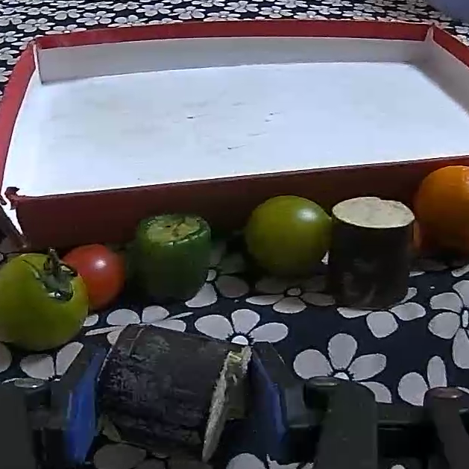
In a mirrored, selfie-style preview of this shot, which way from the green round fruit near (287, 233) is the cut green fruit near (171, 246): right or left?
right
If this photo were mirrored horizontally, which would appear on the left, the red tomato near (101, 266) or the green round fruit near (287, 233)?
the green round fruit
